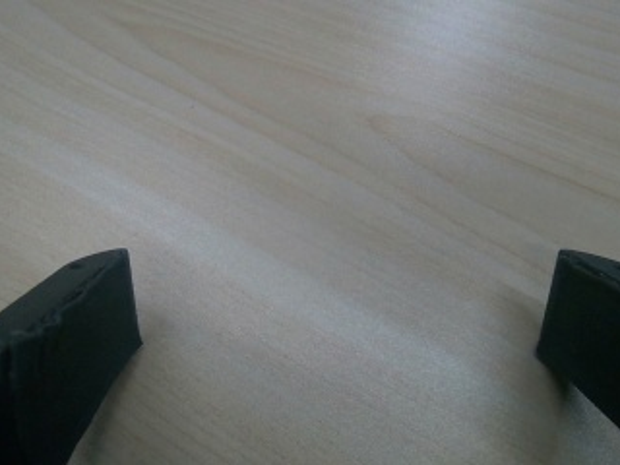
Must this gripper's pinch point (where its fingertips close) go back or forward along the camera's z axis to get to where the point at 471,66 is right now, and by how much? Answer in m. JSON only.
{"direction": "forward", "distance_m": 0.026}

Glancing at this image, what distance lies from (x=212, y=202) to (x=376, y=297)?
5.0cm

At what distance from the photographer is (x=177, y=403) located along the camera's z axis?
90 mm

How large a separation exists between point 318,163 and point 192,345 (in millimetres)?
59

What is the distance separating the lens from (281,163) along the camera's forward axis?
120 millimetres

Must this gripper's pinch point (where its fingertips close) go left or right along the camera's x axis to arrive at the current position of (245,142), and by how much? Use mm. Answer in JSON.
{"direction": "left", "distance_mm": 25}

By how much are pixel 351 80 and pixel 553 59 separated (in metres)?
0.068

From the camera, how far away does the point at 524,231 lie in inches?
4.38

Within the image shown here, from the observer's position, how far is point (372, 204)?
4.49 inches

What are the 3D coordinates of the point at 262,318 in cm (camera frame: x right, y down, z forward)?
(-1.1, 2.0, 9.9)

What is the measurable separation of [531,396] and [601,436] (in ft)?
0.049

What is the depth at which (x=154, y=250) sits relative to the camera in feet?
0.349

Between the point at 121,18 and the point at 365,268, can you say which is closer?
the point at 365,268

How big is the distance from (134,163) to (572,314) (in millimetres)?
111

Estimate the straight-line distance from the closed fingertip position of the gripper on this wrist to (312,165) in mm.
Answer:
27

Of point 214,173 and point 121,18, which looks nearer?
point 214,173

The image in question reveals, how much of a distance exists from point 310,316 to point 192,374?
30 millimetres

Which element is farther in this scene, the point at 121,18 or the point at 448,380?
the point at 121,18

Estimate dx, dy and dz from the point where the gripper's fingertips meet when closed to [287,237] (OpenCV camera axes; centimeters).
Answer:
(-1.1, -0.5, -0.3)

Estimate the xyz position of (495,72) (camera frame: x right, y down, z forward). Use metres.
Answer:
(0.060, -0.052, 0.138)

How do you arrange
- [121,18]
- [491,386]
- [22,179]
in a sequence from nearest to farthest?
1. [491,386]
2. [22,179]
3. [121,18]

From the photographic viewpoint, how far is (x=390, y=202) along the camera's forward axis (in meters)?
0.114

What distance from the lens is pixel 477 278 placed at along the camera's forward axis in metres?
0.105

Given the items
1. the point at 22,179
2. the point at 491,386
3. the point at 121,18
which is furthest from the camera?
the point at 121,18

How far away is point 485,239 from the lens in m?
0.110

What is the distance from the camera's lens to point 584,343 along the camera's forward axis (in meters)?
0.073

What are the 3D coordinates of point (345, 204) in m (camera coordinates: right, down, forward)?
(0.010, -0.008, 0.114)
